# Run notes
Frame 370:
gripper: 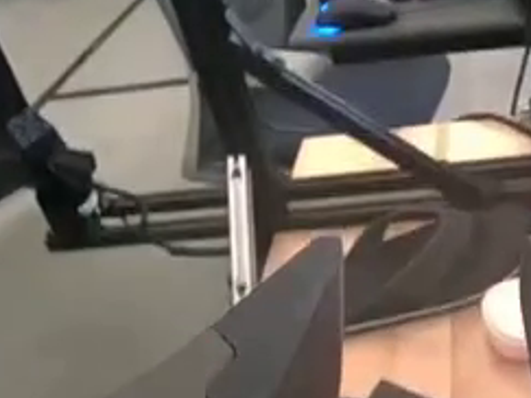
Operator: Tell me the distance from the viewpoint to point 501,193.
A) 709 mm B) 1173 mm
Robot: A
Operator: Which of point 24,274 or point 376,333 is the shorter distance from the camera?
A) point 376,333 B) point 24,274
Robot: A
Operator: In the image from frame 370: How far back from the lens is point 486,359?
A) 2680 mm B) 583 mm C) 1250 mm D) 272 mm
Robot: B
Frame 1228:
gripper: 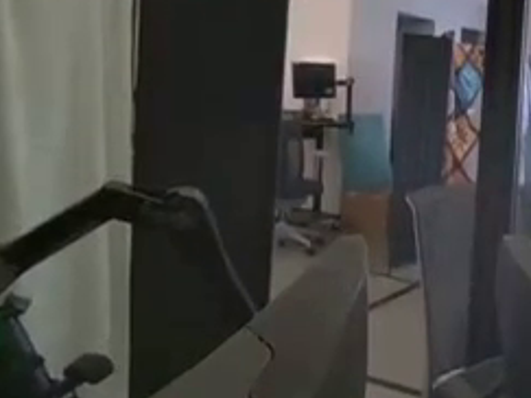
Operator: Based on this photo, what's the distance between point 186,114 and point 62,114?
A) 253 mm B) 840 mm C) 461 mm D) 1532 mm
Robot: C
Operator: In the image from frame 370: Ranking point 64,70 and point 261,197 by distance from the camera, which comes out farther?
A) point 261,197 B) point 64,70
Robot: B
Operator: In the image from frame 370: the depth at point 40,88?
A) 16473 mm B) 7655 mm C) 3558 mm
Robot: C
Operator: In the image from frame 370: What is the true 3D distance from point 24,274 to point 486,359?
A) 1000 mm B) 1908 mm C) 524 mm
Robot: B
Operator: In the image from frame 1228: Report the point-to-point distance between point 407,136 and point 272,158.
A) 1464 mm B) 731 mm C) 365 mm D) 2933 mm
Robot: D
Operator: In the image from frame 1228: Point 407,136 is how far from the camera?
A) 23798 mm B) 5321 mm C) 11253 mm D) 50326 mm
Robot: B
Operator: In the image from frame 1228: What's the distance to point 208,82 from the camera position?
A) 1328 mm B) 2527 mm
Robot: B
